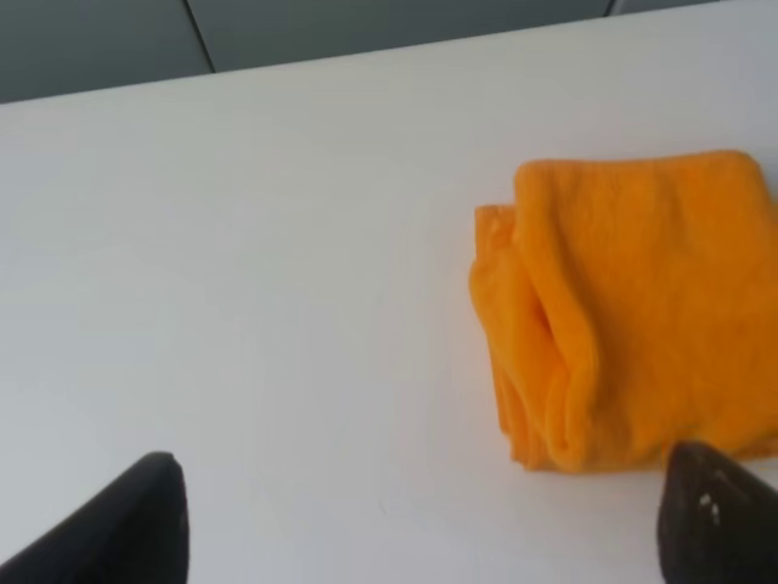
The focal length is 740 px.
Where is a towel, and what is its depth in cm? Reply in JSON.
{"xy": [632, 304], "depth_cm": 40.2}
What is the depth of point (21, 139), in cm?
49.2
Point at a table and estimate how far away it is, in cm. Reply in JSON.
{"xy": [243, 268], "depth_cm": 46.5}
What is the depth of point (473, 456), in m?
0.430
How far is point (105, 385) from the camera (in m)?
0.441
